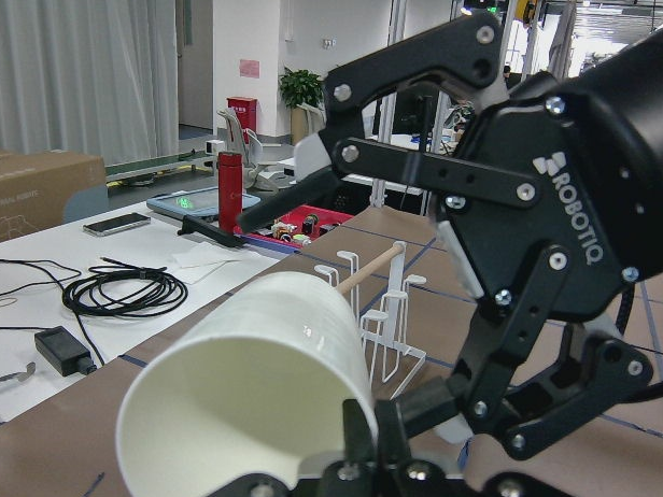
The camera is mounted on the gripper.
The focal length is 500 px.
please estimate depth for the spot at [61, 257] 1.161 m
Let me know the depth of the spot at [542, 278]. 0.171 m
what is distance of the spot at [89, 452] to the camera 0.540 m
Tell me the distance between the camera and the spot at [487, 30]. 0.166 m
please estimate depth for the spot at [301, 414] 0.199 m
What depth would a depth sensor at the camera report for the spot at [648, 212]? 0.150 m
